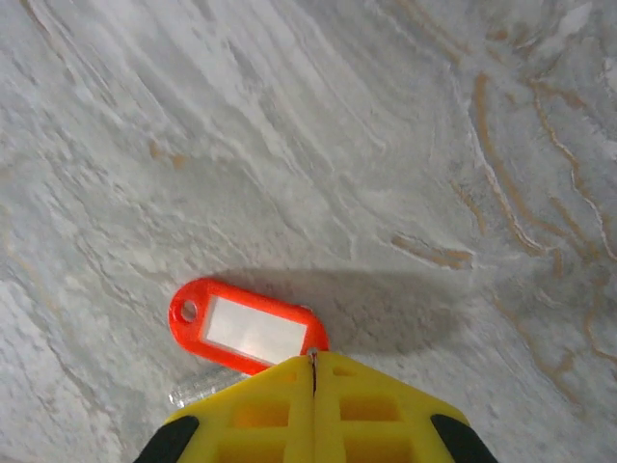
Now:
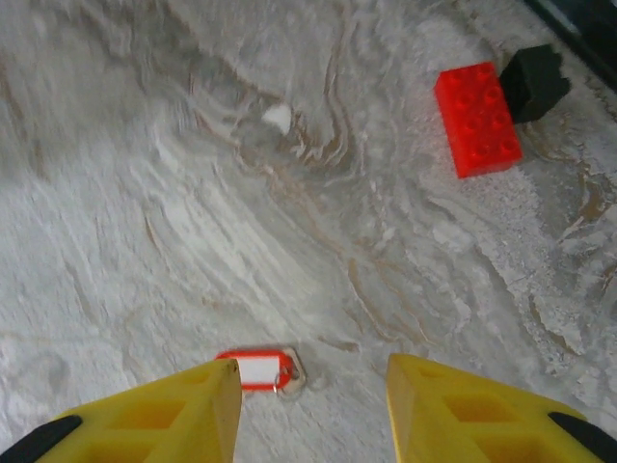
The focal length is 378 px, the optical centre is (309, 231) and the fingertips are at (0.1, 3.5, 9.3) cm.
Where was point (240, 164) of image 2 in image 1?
out of view
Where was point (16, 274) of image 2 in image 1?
out of view
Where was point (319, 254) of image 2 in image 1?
[408, 56]
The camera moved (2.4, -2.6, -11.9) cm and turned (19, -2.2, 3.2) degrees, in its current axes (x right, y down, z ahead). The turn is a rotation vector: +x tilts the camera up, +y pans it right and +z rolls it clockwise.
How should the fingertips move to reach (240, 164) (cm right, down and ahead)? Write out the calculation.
Same point in image 1: out of view, so can't triangulate
Estimated depth: about 24.4 cm
Right of the camera = (x - centre x) * depth / focal length = (240 - 309) * 24.4 / 378 = -4.5 cm
Down from the camera = (y - centre y) * depth / focal length = (164 - 231) * 24.4 / 378 = -4.3 cm
From the fingertips = (right, down, depth) - fingertips = (-4.5, -4.3, 24.4) - (0.1, 3.5, 9.3) = (-4.6, -7.8, 15.1) cm
Is that point where the fingertips would close? no
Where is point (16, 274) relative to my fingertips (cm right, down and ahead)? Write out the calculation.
Same point in image 1: out of view, so can't triangulate
Estimated depth: about 24.3 cm
Right of the camera: about -19.1 cm
Down from the camera: about 2.8 cm
From the fingertips = (right, down, depth) - fingertips = (-19.1, 2.8, 24.3) - (0.1, 3.5, 9.3) = (-19.2, -0.7, 15.0) cm
Is that point where the fingertips would close? no
